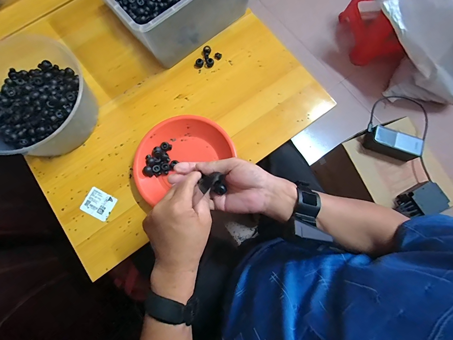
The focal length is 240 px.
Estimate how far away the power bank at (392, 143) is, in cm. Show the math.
Edges: (365, 134), (422, 153)
Real span ≈ 16.7 cm
Apparent span = √((422 - 365)² + (153 - 134)²) = 60 px
Depth = focal length · real span / apparent span = 240 · 16.7 / 60 = 66.8 cm
